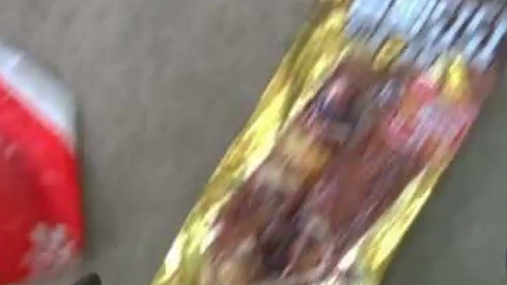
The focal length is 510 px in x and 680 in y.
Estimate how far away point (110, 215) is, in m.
0.221
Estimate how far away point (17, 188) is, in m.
0.196
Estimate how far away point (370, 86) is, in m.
0.185
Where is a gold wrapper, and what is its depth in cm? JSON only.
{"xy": [328, 193], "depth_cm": 18.4}
